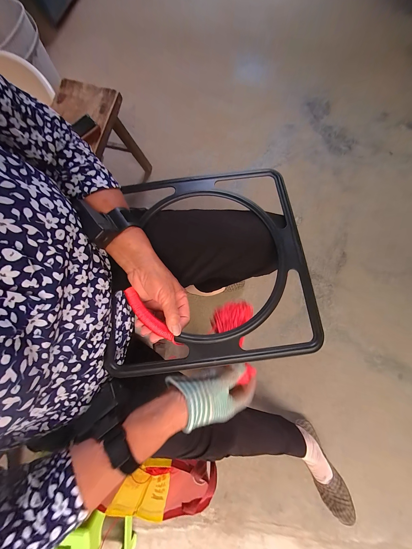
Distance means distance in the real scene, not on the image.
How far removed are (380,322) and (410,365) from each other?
20.6 cm

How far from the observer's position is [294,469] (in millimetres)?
733

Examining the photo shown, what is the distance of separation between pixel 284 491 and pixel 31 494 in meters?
0.863

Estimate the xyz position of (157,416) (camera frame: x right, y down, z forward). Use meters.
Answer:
(-0.066, 0.193, 0.277)

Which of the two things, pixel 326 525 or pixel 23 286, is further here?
pixel 326 525

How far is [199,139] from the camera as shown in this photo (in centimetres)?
126.3

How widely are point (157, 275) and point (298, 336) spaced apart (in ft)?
2.317

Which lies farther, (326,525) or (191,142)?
(191,142)

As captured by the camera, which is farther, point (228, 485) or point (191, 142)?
point (191, 142)

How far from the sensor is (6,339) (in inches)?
6.70

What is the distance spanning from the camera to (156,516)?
0.462m

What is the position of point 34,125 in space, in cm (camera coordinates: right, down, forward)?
(-21.5, -18.7, 25.6)

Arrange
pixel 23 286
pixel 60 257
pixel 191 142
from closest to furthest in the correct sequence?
pixel 23 286 < pixel 60 257 < pixel 191 142

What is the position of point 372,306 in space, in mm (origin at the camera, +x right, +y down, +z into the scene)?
(677, 129, 826)

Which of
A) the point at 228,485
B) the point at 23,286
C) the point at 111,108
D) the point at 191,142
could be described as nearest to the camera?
the point at 23,286

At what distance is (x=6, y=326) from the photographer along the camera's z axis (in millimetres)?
170

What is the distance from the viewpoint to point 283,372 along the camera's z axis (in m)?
0.796

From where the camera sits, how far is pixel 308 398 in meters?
0.779

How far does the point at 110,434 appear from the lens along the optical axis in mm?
266

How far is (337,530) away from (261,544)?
267 millimetres

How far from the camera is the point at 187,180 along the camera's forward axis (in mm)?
394

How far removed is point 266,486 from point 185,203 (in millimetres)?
976

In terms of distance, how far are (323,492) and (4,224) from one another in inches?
38.62
